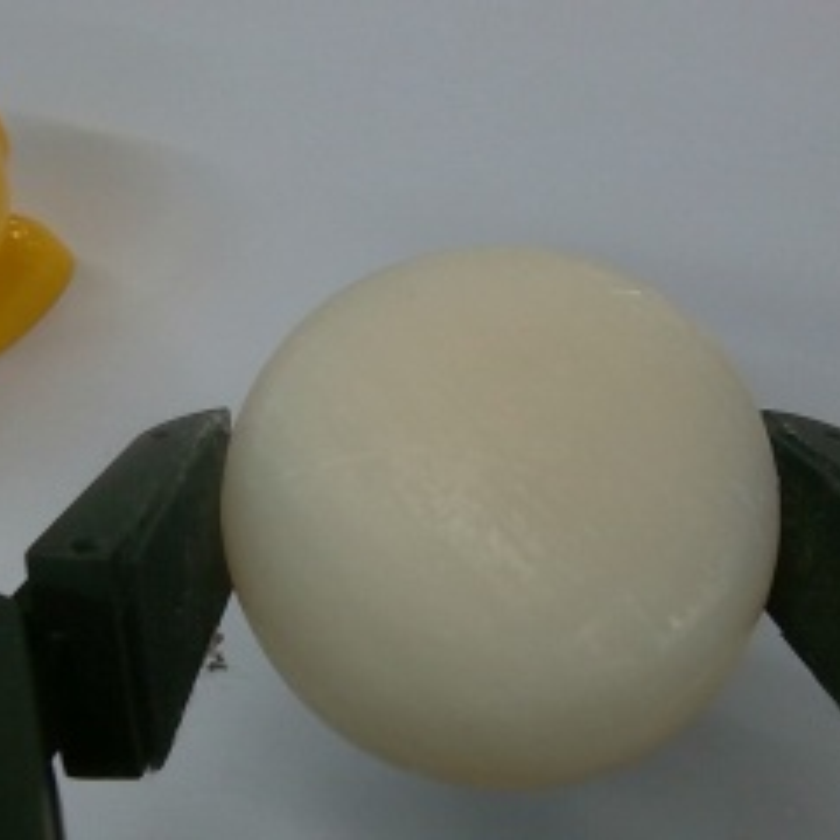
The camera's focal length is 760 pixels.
How broad is the white egg? Answer: 0.061 m
I want to know how far the white egg is from the camera. Answer: 0.080 m
